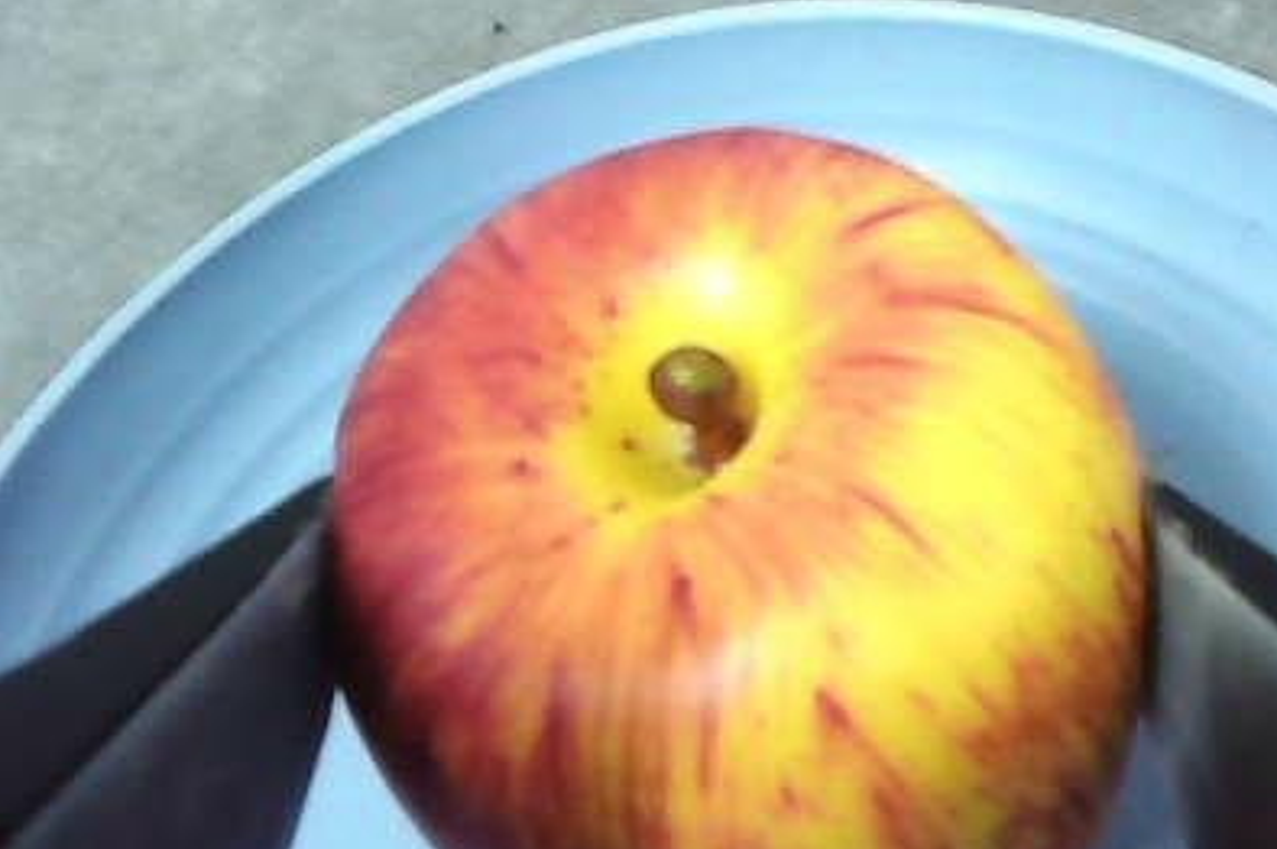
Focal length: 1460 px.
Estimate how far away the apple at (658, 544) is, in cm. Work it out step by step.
Actual span ≈ 6.5 cm
Opposite edges: (331, 533), (1141, 561)
Span in the image = √((1141 - 331)² + (561 - 533)²) = 810 px
Depth = focal length · actual span / span in the image = 1460 · 6.5 / 810 = 11.7 cm
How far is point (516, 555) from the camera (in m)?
0.11
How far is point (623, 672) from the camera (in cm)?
10.2
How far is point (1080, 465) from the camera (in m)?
0.11
